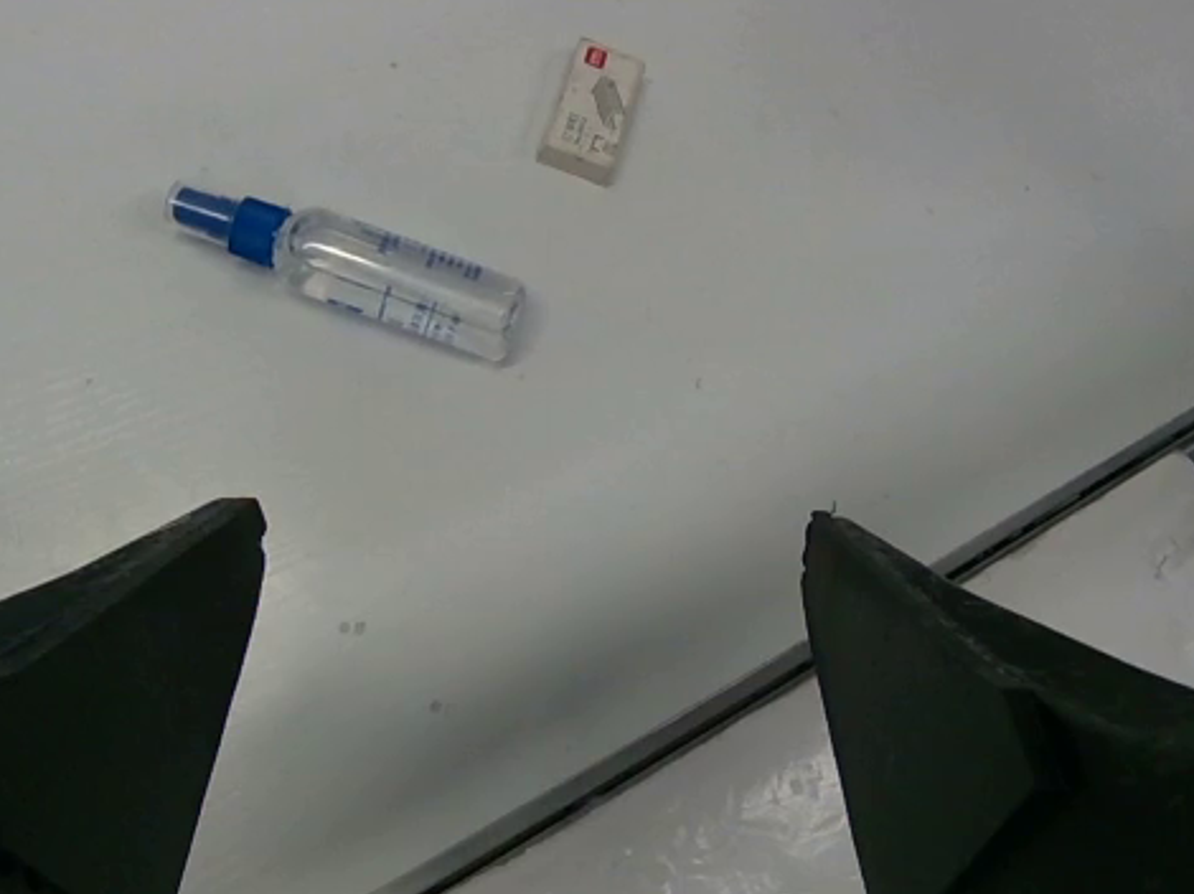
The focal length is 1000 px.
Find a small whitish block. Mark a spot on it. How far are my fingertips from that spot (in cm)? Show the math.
Where the fingertips would meet: at (525, 529), depth ≈ 14.9 cm
Small whitish block: at (593, 118), depth ≈ 40.0 cm
Forward = object depth − fingertip depth = 40.0 − 14.9 = 25.1 cm
Right of the fingertips ≈ 1.7 cm
Down from the fingertips ≈ -13.7 cm
Total distance = √(forward² + right² + down²) = √(25.1² + 1.7² + (-13.7)²) = 28.6 cm
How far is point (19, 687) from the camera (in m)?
0.09
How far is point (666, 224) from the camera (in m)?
0.41
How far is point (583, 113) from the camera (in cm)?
40.0
